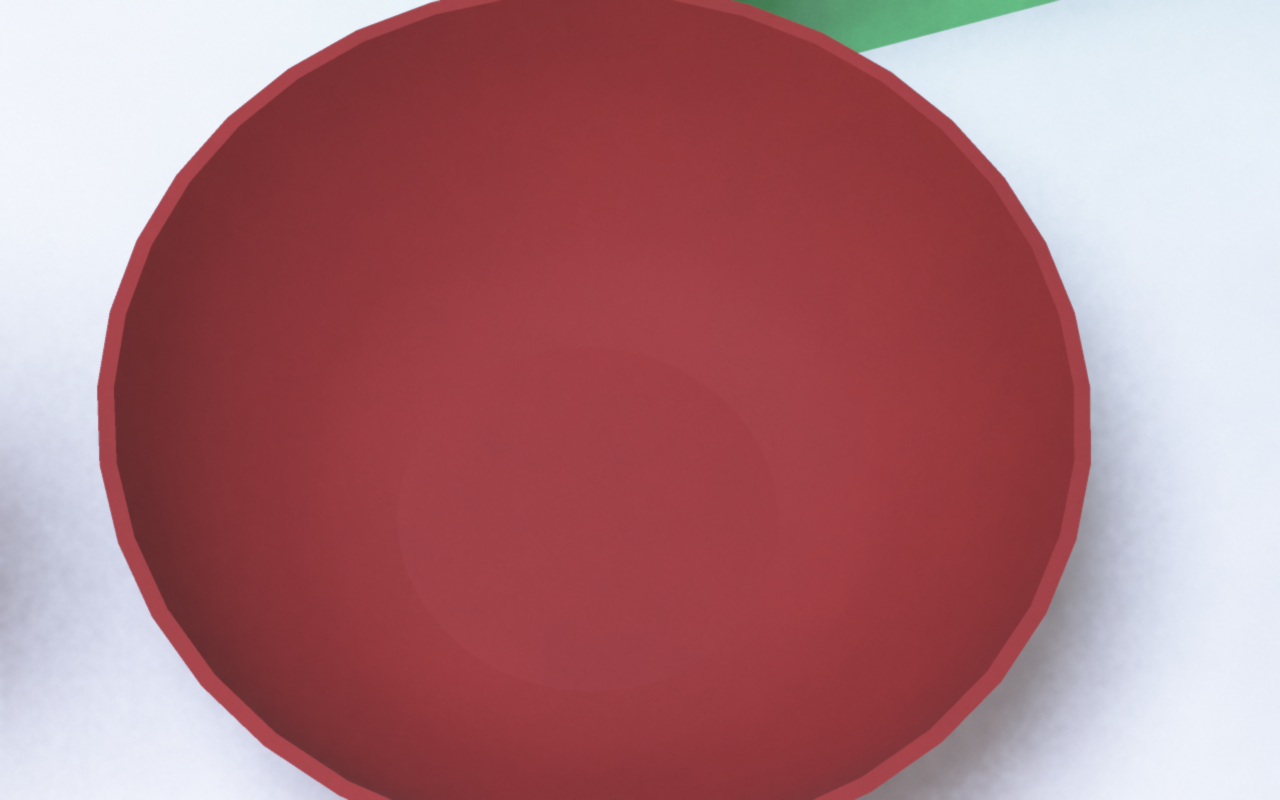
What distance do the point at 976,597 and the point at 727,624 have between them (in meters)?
0.053

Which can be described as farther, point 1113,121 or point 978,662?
point 1113,121

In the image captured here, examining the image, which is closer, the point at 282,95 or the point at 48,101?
the point at 282,95

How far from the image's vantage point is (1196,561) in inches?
23.43

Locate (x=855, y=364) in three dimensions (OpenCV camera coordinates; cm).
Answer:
(4.2, -0.7, 59.6)

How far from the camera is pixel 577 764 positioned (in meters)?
0.558

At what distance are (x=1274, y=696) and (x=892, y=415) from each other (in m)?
0.091

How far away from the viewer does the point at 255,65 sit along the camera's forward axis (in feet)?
2.097

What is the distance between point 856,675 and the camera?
1.840 feet

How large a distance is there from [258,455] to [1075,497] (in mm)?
154

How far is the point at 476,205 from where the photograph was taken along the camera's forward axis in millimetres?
603

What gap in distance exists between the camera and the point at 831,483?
0.593m

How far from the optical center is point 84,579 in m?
0.582

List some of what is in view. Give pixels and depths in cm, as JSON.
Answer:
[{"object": "bowl", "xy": [594, 410], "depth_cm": 60.0}]

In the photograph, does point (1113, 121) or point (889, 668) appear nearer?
point (889, 668)

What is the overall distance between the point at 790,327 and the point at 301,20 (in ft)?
0.422

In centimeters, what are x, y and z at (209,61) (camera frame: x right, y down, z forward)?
(-9.1, -7.1, 63.9)

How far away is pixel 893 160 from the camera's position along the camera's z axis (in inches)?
22.97
